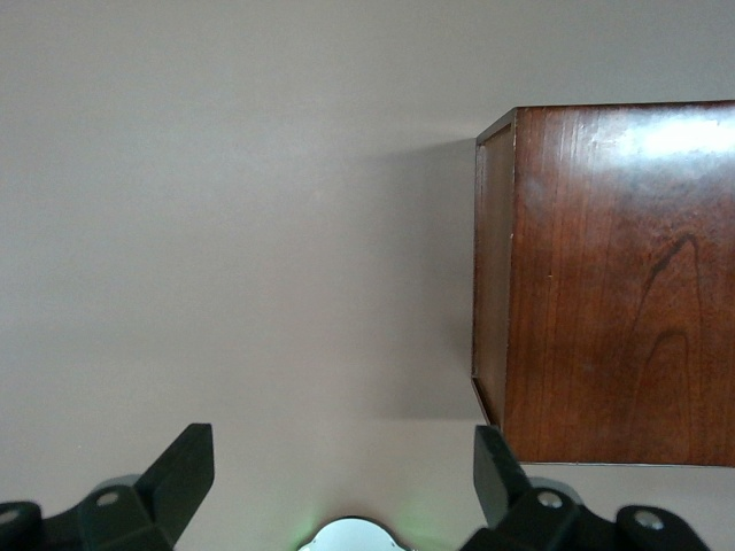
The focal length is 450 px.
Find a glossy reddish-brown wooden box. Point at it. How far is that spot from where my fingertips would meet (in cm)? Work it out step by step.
Where the fingertips would meet: at (343, 448), depth ≈ 16.4 cm
Glossy reddish-brown wooden box: at (603, 333), depth ≈ 41.3 cm
Forward = object depth - fingertip depth = 41.3 - 16.4 = 24.9 cm
Right of the fingertips ≈ 22.7 cm
Down from the fingertips ≈ -1.3 cm
Total distance = sqrt(forward^2 + right^2 + down^2) = sqrt(24.9^2 + 22.7^2 + (-1.3)^2) = 33.7 cm
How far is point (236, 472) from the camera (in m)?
0.70
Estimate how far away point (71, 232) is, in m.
0.65
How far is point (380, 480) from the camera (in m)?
0.69
